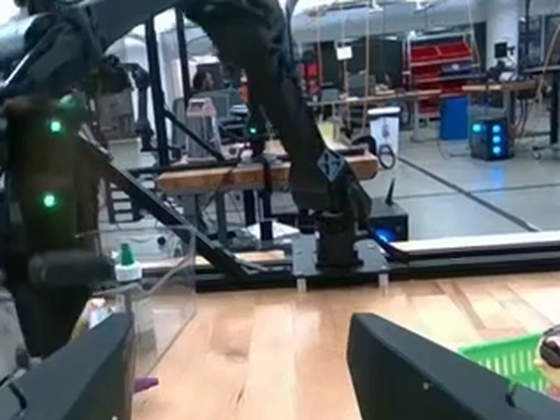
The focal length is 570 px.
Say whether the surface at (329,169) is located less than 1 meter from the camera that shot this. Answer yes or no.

Yes

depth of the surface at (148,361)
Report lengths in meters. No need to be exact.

About 0.58 meters from the camera.

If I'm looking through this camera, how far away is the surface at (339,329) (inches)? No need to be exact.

25 inches or so.

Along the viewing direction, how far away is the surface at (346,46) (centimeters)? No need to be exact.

It's about 523 centimeters away.

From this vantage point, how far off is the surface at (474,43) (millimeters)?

5584 millimeters from the camera.

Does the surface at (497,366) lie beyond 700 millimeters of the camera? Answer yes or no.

No

